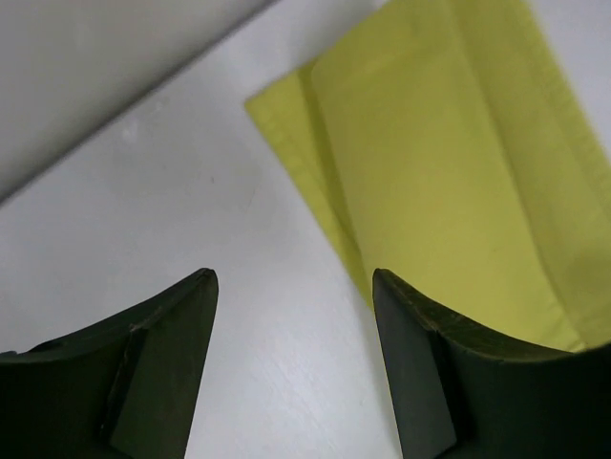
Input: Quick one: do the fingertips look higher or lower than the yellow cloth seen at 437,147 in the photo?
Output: lower
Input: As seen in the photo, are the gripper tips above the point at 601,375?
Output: yes
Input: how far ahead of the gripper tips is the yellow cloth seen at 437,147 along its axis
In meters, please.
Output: 0.124
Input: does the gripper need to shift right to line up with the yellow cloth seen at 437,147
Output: yes
